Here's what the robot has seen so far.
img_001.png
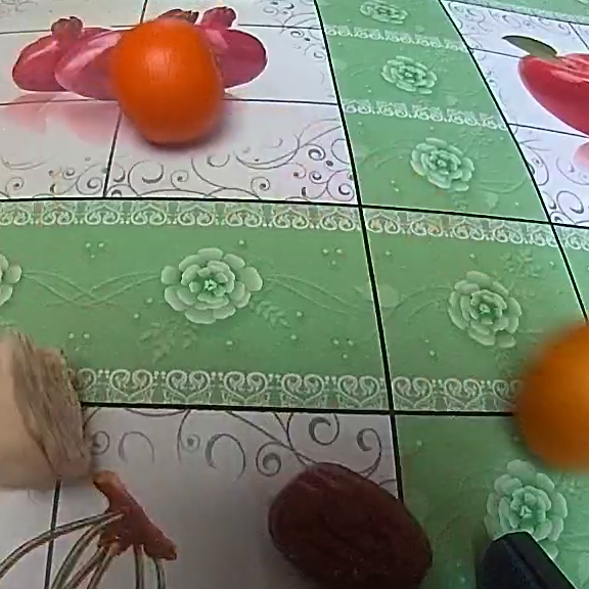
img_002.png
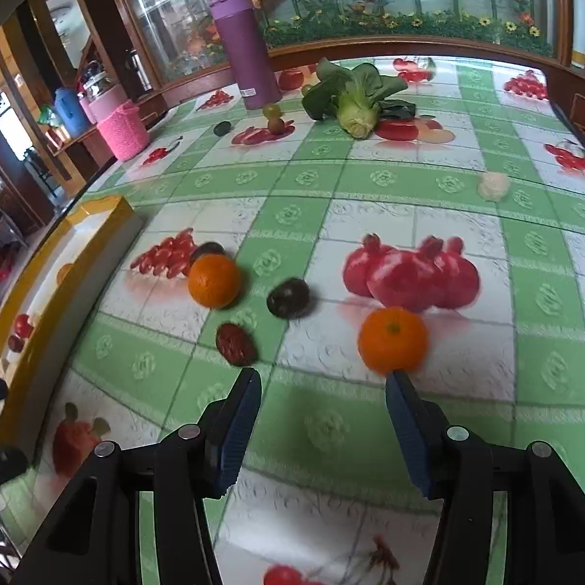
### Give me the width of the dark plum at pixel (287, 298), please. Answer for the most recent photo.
2.6 cm.

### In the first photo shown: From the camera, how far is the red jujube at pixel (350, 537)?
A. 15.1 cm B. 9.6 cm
B

